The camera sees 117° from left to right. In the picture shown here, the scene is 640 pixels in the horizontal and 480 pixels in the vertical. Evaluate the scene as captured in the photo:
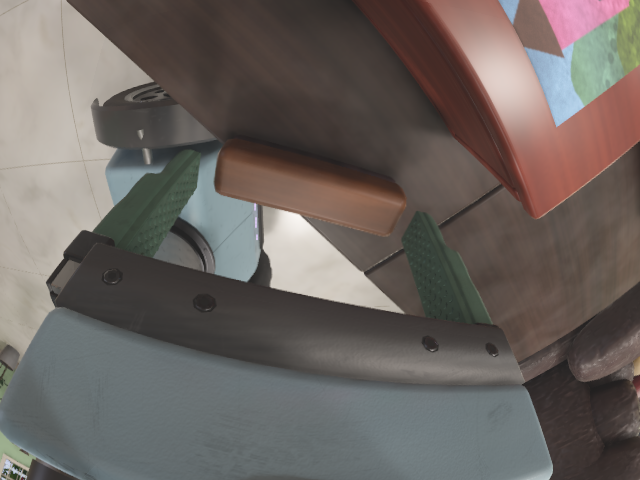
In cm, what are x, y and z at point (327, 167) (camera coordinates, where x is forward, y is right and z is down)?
(15.2, 0.4, -3.6)

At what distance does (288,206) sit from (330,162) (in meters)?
0.035

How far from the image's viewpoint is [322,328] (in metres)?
0.062

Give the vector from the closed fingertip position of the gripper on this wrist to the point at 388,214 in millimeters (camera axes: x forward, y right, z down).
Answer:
(7, 41, 8)

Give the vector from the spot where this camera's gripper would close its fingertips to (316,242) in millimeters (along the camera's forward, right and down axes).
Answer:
(815, -5, 29)

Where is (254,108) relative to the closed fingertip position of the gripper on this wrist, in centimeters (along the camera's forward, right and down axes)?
(0.3, -2.9, -4.9)

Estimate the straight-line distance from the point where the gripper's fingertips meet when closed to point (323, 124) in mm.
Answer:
43

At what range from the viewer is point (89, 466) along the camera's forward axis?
27 mm

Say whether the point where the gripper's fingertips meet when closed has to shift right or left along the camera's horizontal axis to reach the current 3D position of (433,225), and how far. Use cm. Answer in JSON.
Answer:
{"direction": "right", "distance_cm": 6.1}

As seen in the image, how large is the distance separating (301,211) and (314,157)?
0.103ft

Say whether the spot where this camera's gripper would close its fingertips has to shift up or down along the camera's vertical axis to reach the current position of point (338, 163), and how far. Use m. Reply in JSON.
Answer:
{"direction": "up", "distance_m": 0.021}

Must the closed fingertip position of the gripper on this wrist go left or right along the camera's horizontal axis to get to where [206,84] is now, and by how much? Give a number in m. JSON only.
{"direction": "left", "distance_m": 0.054}

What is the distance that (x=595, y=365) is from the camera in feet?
1.321

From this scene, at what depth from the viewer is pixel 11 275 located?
109.7 cm

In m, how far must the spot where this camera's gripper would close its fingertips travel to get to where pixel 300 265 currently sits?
0.881

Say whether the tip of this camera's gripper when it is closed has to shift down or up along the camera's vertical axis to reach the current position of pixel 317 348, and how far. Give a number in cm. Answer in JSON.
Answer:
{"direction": "down", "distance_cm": 4.2}

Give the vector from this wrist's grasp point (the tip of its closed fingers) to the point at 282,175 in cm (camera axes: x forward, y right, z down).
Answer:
(-0.7, -1.2, -1.0)

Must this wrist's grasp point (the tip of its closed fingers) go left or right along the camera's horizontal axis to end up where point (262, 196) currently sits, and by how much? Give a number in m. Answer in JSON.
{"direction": "left", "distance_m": 0.022}

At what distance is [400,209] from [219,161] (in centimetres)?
9.3

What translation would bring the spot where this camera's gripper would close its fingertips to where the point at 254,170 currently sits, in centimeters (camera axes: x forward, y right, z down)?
(-0.8, -2.5, -1.2)
